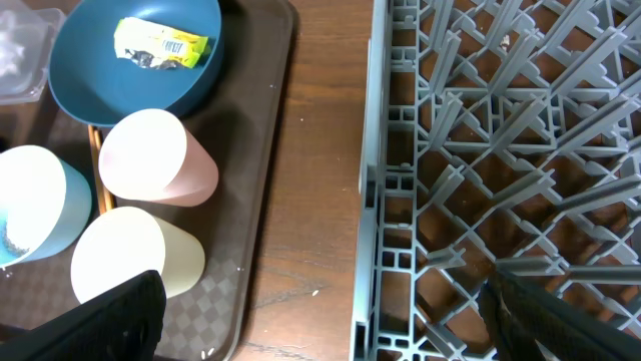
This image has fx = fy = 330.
1. Which is closer to the hand's fingertips, the brown serving tray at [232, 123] or the grey rack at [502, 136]? Return JSON.
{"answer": "grey rack"}
2. Which is closer to the hand's fingertips, the bowl at [103, 88] or the wooden chopstick at [103, 199]? Return JSON.
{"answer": "wooden chopstick"}
